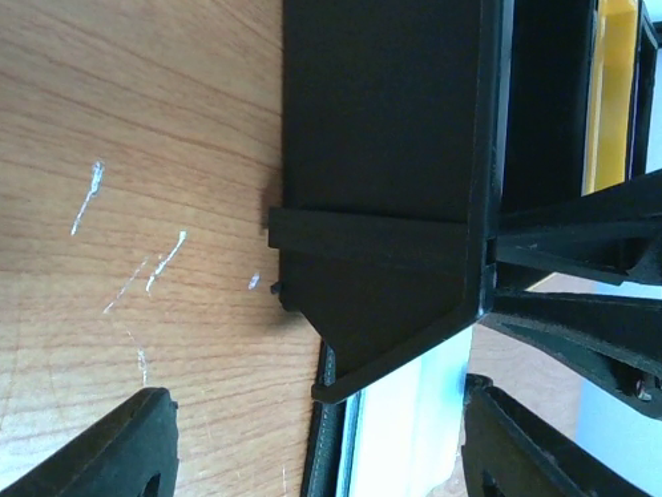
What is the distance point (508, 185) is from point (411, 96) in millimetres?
114

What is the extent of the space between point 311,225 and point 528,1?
0.147 metres

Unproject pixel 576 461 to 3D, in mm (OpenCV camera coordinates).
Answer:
(31, 27, 67)

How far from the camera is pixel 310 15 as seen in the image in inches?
6.59

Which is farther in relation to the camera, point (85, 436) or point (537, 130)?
point (537, 130)

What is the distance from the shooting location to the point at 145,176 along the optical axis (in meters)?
0.140

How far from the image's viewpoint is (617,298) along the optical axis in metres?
0.152

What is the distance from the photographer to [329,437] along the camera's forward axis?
8.61 inches

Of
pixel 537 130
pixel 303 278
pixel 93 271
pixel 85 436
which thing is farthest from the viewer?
pixel 537 130

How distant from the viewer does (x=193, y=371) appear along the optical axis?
16.2 cm

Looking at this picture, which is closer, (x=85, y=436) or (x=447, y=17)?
(x=85, y=436)

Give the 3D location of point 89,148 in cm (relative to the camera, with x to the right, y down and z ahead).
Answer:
(-6.0, -2.5, 12.6)

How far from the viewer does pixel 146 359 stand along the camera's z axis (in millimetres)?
147

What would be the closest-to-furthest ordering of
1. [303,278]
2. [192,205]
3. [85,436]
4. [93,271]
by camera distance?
[85,436] < [93,271] < [192,205] < [303,278]

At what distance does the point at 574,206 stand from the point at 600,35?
10.2cm

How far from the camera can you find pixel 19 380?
0.118m

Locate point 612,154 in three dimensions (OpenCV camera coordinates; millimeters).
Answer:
(169, -57, 316)

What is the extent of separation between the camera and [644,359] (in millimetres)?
139

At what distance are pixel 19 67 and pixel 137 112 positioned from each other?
1.22 inches

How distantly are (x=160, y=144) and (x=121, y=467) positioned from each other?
93 mm

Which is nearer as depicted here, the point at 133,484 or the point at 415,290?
the point at 133,484

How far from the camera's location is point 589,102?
0.720 ft

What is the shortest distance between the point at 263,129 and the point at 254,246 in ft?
0.131
